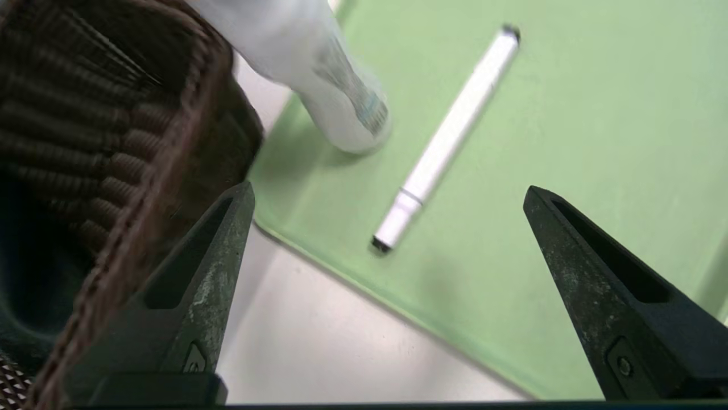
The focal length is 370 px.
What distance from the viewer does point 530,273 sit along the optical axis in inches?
7.70

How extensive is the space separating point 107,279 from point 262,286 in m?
0.100

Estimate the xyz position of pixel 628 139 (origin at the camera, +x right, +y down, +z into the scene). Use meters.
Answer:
(0.141, -0.036, 0.192)

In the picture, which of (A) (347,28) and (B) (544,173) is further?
(A) (347,28)

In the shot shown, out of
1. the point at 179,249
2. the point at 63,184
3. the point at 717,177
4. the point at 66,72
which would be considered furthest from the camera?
the point at 63,184

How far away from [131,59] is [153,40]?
0.066m

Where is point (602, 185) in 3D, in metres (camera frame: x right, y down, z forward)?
(0.126, -0.012, 0.192)

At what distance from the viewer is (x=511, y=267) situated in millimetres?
199

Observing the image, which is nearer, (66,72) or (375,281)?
(375,281)

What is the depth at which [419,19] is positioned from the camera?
0.249 metres

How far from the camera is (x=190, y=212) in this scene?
0.210 m

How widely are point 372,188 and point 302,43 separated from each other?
112 mm

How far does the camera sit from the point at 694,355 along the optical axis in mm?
62

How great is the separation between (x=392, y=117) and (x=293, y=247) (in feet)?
0.351

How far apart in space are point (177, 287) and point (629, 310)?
0.095 meters

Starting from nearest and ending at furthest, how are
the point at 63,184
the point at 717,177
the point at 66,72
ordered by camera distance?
the point at 717,177 → the point at 66,72 → the point at 63,184

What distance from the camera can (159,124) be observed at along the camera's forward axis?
301 millimetres

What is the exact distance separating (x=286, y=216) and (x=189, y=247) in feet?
0.524

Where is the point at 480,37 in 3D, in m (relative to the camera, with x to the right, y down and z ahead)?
(0.075, -0.108, 0.232)

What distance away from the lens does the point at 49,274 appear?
0.231 m

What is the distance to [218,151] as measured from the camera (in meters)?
0.203

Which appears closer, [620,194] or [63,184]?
[620,194]

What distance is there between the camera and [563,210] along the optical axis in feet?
0.342
